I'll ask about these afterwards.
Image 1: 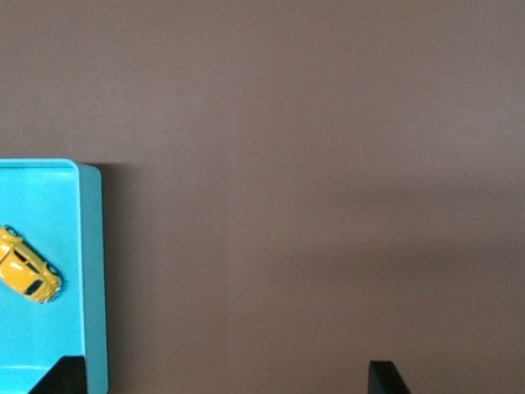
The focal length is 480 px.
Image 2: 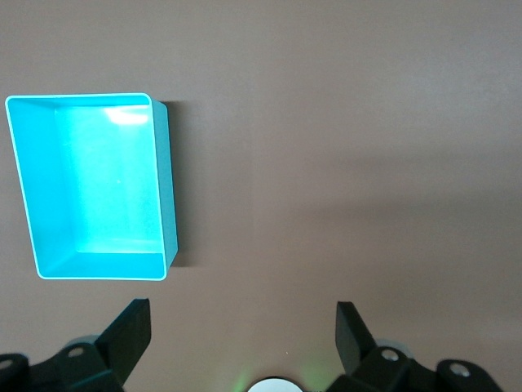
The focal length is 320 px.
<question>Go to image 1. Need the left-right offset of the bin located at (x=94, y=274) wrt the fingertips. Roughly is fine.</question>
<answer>186 mm left</answer>
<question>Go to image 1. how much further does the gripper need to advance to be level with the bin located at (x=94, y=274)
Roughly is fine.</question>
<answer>402 mm</answer>
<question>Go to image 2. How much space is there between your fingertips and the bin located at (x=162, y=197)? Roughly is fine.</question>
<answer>432 mm</answer>
